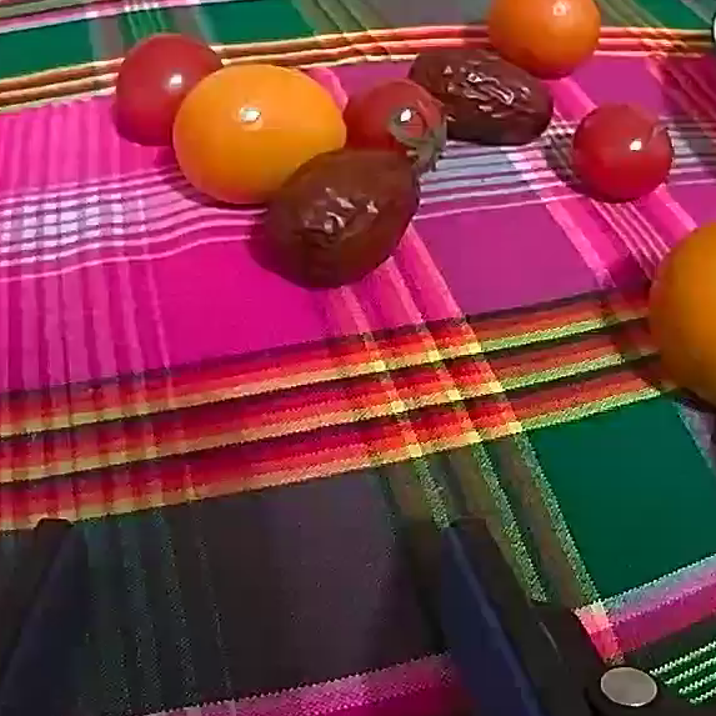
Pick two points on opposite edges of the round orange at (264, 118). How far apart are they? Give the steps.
Physical size ≈ 3.8 cm
Edges: (185, 174), (317, 81)
Size in the image = √((317 − 185)² + (174 − 81)²) = 161 px
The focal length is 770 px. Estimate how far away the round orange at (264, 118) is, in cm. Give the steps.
Distance from the camera = focal length × physical size ÷ size in the image = 770 × 3.8 ÷ 161 = 18.2 cm
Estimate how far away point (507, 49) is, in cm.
22.1
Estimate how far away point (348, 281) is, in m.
0.164
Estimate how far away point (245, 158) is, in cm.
16.7
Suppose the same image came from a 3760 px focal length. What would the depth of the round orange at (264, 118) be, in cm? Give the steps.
Distance from the camera = focal length × physical size ÷ size in the image = 3760 × 3.8 ÷ 161 = 88.7 cm
